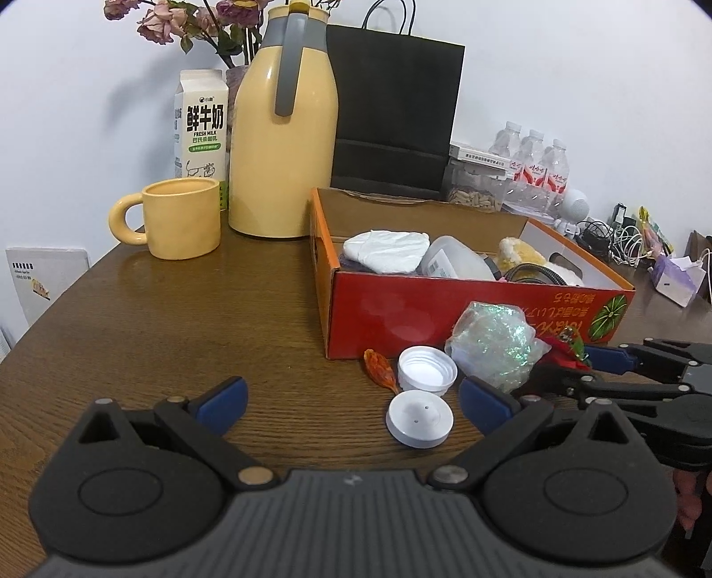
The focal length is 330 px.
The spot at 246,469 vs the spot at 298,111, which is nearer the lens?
the spot at 246,469

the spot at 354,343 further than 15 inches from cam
no

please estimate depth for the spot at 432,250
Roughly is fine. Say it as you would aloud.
eleven inches

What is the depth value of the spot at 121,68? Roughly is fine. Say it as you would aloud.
eighteen inches

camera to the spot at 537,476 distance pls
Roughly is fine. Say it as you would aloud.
two inches

